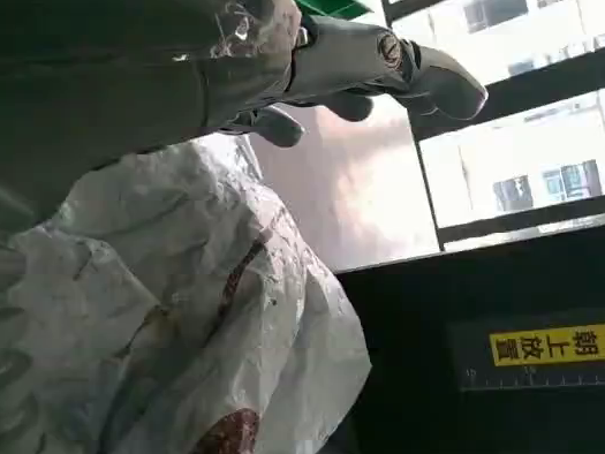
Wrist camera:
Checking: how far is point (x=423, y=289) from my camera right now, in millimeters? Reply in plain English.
From where the picture was taken, point (x=423, y=289) is about 327 mm away.
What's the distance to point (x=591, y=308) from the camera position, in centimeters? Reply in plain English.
Point (x=591, y=308) appears at a camera distance of 26.6 cm.
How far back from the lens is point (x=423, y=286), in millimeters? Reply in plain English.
The depth of point (x=423, y=286) is 327 mm.
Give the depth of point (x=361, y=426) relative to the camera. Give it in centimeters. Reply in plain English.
Measured from the camera, point (x=361, y=426) is 36.0 cm away.
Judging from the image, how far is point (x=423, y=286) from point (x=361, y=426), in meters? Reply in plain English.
From point (x=423, y=286) to point (x=361, y=426) it is 0.120 m.
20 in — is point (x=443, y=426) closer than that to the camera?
Yes.
